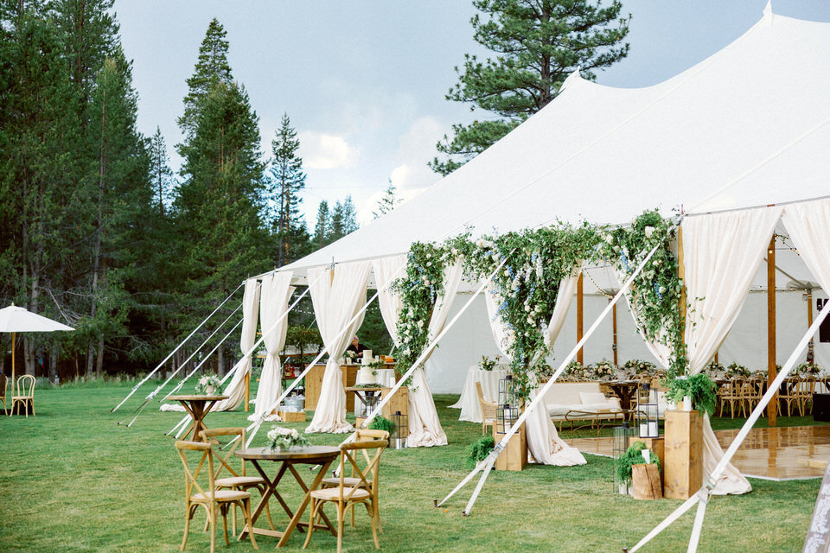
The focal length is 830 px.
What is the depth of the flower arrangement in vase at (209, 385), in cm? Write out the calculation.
Opposite edges: (196, 385), (220, 385)
Real size ≈ 32.4 cm
Apparent size = 220 - 196 = 24 px
Distance = focal length · real size / apparent size = 830 · 32.4 / 24 = 1120.5 cm
